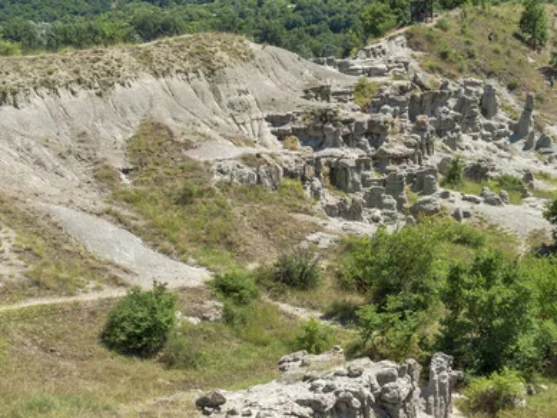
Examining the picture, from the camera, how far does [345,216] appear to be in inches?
1614

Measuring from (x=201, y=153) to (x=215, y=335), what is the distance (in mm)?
16079

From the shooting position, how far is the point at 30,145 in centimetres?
3660

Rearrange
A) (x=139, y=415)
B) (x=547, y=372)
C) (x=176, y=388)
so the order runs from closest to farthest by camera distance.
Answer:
(x=139, y=415), (x=176, y=388), (x=547, y=372)

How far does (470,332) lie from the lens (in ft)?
80.8

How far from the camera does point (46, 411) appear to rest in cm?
1677

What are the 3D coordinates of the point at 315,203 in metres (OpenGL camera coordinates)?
(2.17, 0.29, -40.32)

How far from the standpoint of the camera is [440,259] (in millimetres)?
29093

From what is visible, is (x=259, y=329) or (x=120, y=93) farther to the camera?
(x=120, y=93)

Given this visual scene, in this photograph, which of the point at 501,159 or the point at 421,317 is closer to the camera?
the point at 421,317

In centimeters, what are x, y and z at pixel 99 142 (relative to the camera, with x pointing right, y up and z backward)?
(-990, 368, -3898)

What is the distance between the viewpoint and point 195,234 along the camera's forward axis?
3414cm

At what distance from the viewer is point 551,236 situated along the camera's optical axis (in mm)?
42877

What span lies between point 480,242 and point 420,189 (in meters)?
6.79

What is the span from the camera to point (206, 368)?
77.7 feet

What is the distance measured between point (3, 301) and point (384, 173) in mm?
27218

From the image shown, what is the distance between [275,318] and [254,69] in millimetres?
24913

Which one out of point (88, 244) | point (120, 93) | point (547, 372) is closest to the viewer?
point (547, 372)

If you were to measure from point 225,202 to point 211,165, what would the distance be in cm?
326

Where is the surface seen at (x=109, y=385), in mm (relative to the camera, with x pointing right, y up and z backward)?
(-4975, -5215, -20524)

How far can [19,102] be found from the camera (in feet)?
125

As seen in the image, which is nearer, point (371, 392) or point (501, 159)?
point (371, 392)

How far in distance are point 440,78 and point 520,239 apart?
71.0ft
